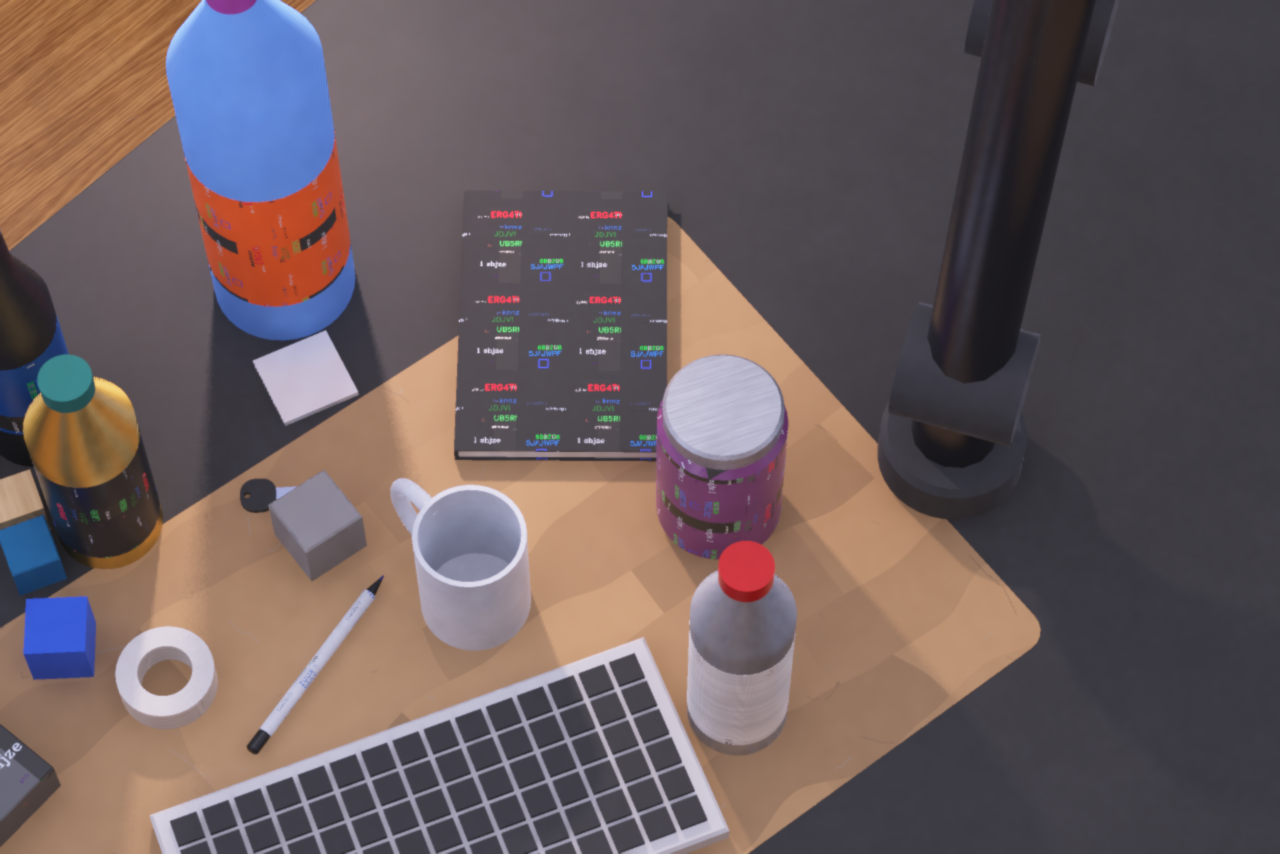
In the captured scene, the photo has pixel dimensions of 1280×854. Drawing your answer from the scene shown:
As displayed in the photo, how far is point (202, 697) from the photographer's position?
5.915 feet

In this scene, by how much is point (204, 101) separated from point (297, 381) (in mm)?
243

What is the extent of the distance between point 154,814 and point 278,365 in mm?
304

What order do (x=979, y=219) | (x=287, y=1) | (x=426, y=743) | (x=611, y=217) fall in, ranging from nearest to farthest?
(x=979, y=219) < (x=426, y=743) < (x=611, y=217) < (x=287, y=1)

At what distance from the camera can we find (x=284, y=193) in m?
1.805

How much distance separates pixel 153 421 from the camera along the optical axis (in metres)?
1.914

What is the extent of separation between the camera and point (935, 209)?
1.990 m

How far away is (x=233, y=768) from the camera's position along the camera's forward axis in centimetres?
180.2

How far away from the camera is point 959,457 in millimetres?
1848

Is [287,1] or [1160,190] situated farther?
[287,1]

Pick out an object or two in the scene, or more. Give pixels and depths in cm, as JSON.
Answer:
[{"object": "mug", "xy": [468, 553], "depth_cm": 186.5}]

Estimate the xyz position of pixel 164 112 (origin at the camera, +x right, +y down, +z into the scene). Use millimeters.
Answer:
(-438, -290, 2893)

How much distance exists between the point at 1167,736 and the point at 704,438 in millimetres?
322

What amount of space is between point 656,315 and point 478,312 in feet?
0.360

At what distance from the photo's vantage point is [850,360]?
193.6cm

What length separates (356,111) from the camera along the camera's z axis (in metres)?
2.026

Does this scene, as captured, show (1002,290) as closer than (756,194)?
Yes

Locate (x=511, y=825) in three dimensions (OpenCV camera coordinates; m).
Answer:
(-0.072, 0.225, 1.769)
